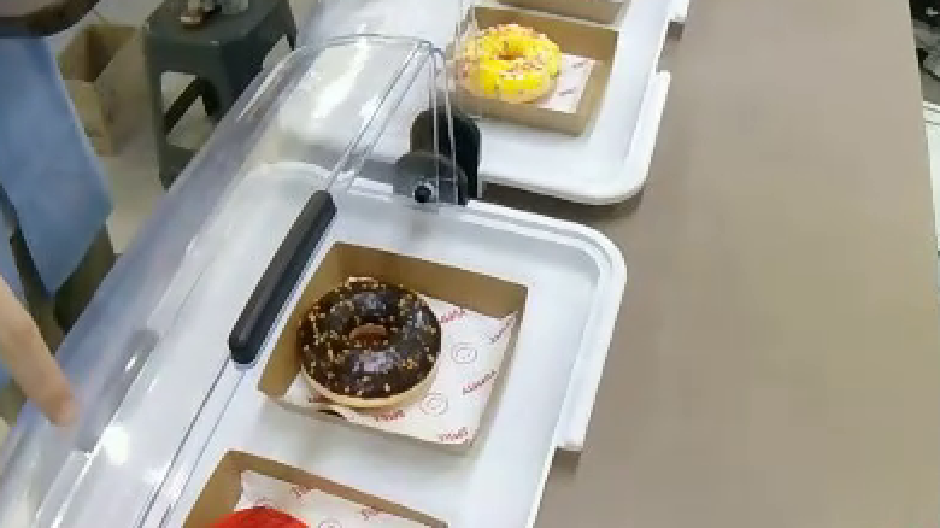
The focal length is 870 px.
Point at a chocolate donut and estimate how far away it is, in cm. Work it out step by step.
Location: (372, 336)
Endpoints: (300, 343), (439, 343)
Size in pixels = 439 - 300 = 139 px
Physical size: about 8.9 cm
Depth = focal length * physical size / size in pixels = 870 * 8.9 / 139 = 55.7 cm
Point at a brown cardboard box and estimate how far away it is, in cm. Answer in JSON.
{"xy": [222, 493], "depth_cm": 48.6}
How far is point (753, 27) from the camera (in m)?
0.86
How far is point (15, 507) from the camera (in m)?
0.32
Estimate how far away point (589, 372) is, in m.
0.56
